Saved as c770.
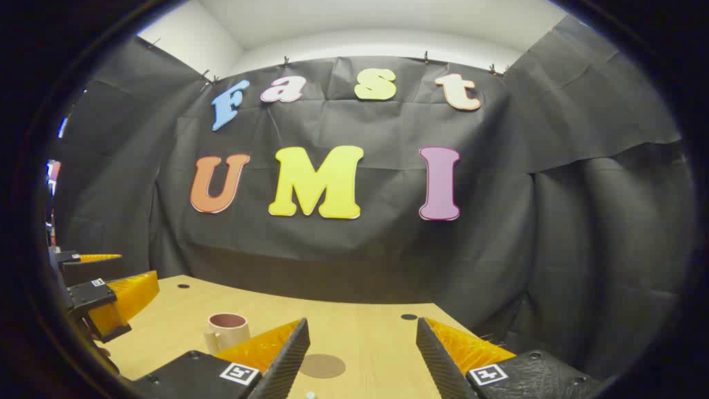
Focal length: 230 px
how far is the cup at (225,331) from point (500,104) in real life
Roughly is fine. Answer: 52 inches
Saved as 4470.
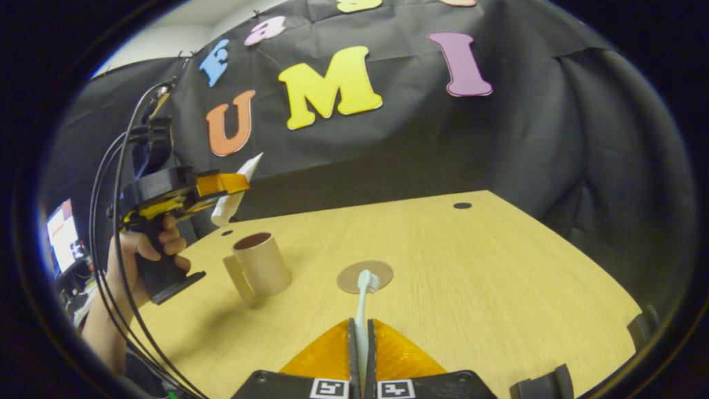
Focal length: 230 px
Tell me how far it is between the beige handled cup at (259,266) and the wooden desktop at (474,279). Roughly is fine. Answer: 12 inches
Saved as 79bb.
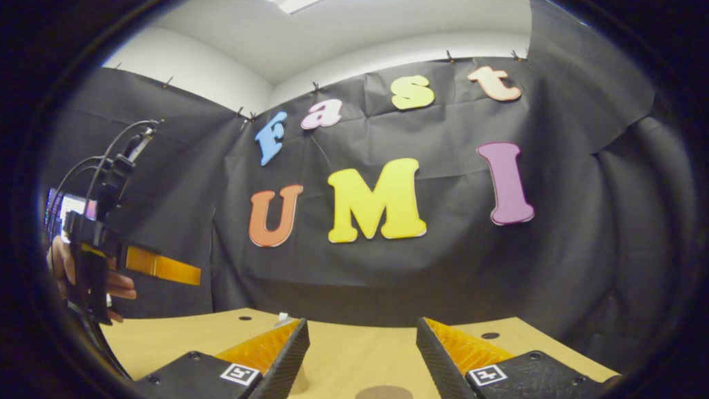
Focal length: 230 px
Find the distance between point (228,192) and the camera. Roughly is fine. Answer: 48 inches
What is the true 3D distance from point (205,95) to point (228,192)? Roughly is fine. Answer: 44 inches
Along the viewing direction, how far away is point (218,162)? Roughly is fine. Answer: 51 inches
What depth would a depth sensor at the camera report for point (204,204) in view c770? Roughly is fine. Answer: 33 inches
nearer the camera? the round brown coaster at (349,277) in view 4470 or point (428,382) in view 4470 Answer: point (428,382) in view 4470
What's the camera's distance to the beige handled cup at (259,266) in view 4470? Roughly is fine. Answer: 11 inches
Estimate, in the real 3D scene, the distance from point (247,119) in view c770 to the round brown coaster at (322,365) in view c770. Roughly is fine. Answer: 46 inches
